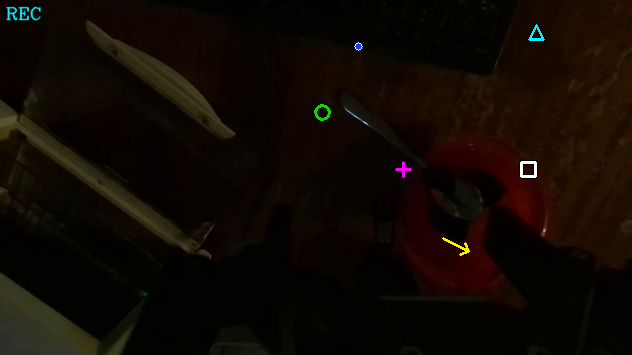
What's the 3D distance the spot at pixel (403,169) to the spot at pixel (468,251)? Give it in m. 0.120 m
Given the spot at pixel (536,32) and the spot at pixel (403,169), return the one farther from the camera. the spot at pixel (403,169)
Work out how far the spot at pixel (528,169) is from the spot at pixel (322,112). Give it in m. 0.220 m
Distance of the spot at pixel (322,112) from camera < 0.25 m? no
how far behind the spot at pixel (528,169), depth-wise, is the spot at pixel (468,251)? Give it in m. 0.055 m
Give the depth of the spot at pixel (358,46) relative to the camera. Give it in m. 0.373 m
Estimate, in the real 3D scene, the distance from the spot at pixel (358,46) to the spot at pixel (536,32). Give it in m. 0.168 m
